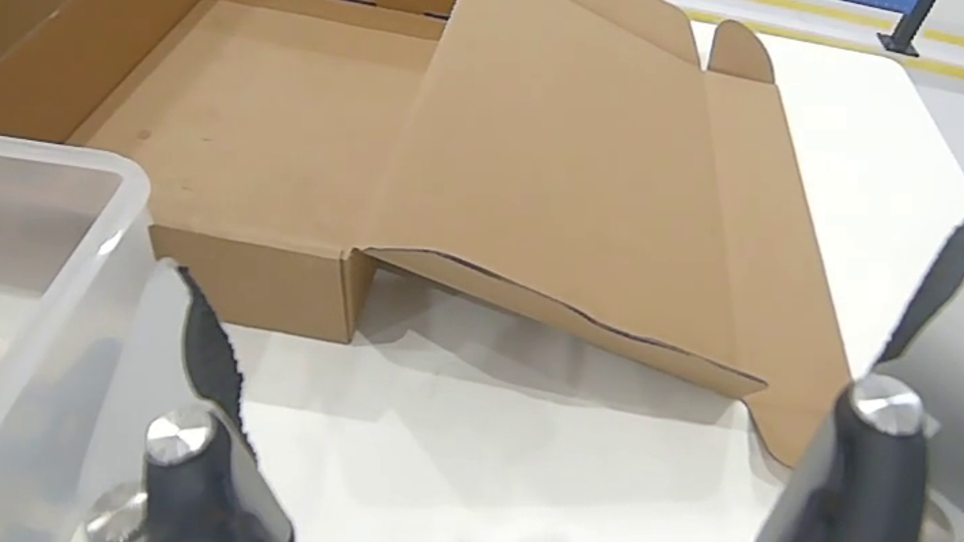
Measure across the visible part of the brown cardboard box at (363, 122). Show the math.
Real size ~ 47.9 cm
Edge pixels: (27, 37), (813, 236)
Size in pixels = sqrt((813 - 27)**2 + (236 - 37)**2) = 811 px
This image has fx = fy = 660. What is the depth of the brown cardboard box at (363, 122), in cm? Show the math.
Distance from the camera = focal length * real size / size in pixels = 660 * 47.9 / 811 = 39.0 cm
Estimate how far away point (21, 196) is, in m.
0.26
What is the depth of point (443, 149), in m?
0.33
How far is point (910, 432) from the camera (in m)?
0.08
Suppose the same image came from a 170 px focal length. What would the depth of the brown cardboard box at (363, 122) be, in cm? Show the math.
Distance from the camera = focal length * real size / size in pixels = 170 * 47.9 / 811 = 10.0 cm
